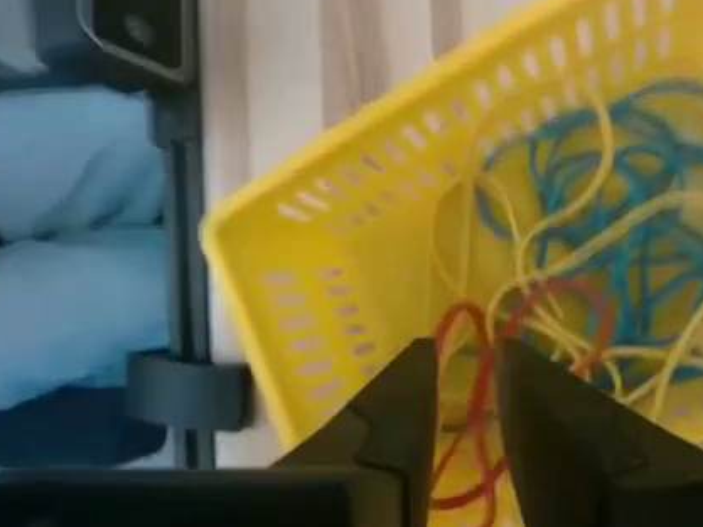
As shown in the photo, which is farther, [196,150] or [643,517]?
[196,150]

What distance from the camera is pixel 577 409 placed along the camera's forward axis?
0.071 m

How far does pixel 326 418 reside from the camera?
0.498ft

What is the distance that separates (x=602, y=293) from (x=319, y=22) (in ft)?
0.462

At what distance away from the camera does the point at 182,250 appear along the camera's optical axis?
231 millimetres

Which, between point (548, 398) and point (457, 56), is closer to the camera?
point (548, 398)

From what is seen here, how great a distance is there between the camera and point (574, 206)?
15.9 centimetres

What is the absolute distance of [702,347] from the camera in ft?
0.474

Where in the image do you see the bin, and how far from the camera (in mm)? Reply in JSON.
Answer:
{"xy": [314, 310], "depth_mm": 170}

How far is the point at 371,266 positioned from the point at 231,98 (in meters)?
0.091

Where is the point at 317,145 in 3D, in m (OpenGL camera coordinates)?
(-0.008, 0.030, -0.141)

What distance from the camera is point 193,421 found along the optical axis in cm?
21.8

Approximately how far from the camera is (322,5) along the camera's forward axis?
0.675ft

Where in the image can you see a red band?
(462, 421)

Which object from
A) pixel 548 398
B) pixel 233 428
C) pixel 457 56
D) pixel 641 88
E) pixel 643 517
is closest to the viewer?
pixel 643 517

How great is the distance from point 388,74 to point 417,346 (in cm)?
12.5

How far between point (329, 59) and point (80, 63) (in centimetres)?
8.4

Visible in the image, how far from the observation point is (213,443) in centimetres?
22.3

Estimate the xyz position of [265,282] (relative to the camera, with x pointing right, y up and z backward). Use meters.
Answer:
(-0.024, -0.005, -0.160)
